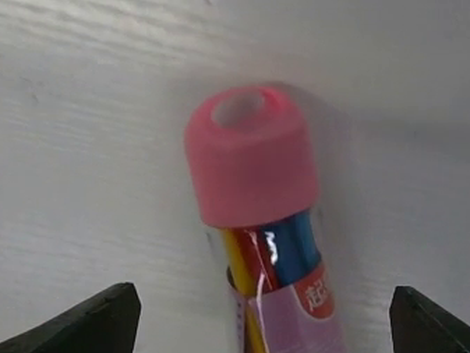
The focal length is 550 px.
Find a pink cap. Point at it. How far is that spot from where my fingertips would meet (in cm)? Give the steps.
Where the fingertips would meet: pixel (261, 298), depth ≈ 14.9 cm
Pink cap: pixel (247, 141), depth ≈ 17.6 cm
Ahead = object depth - fingertip depth = 17.6 - 14.9 = 2.7 cm
Right of the fingertips ≈ -0.5 cm
Down from the fingertips ≈ -4.7 cm
Total distance = √(ahead² + right² + down²) = √(2.7² + (-0.5)² + (-4.7)²) = 5.4 cm
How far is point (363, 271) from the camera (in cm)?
23.1
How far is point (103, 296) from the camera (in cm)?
13.3
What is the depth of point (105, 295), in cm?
13.4
